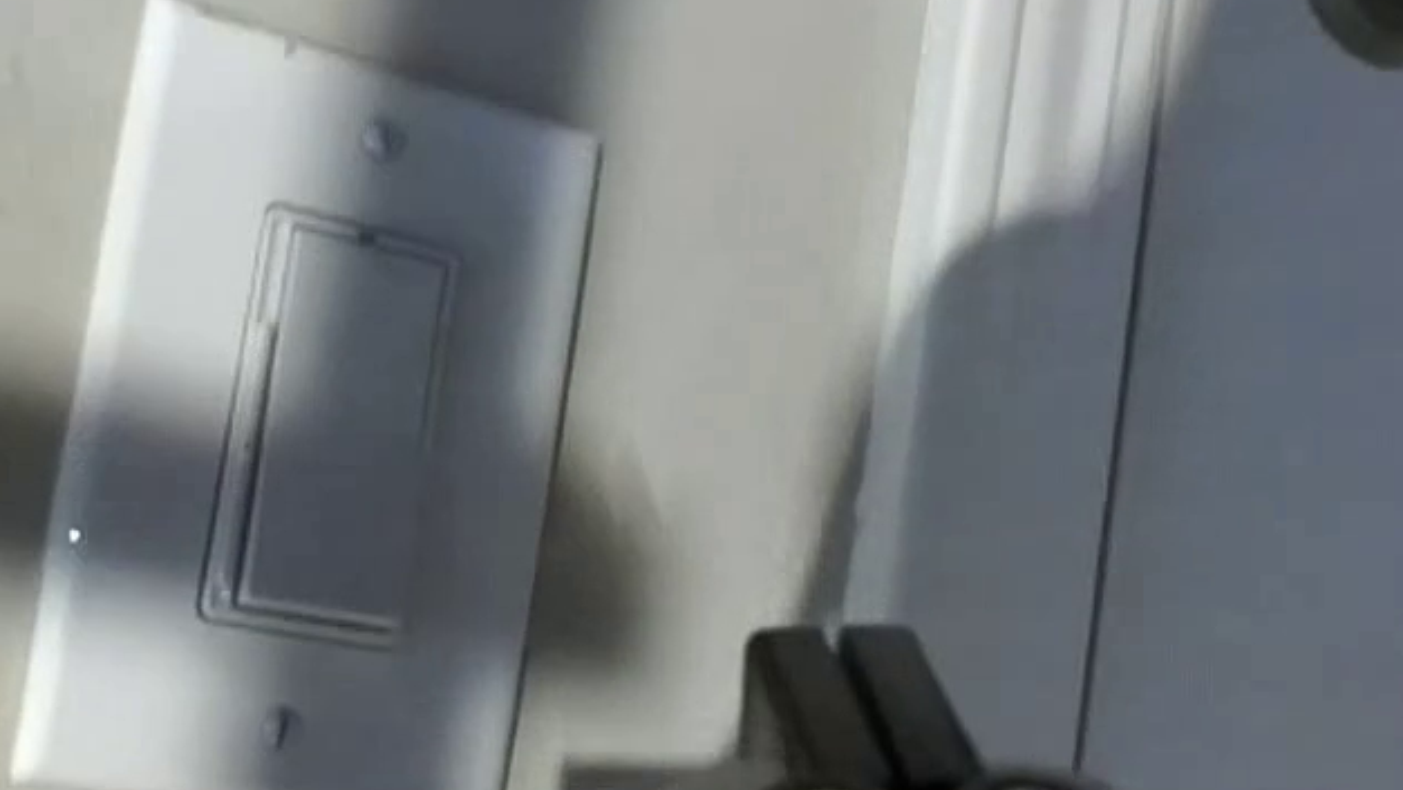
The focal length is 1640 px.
Question: How far away from the viewer does the switch located at column 341, row 424 sit? Tell me briefly.
Answer: From the lens, the switch located at column 341, row 424 is about 10.5 inches away.

Question: Grasp planning: width of the switch located at column 341, row 424? Tell me briefly.
Answer: The real-world width of the switch located at column 341, row 424 is close to 1.3 inches.

Question: How long is the switch located at column 341, row 424 in reality? Tell me briefly.
Answer: The longest visible dimension of the switch located at column 341, row 424 is 2.6 inches.

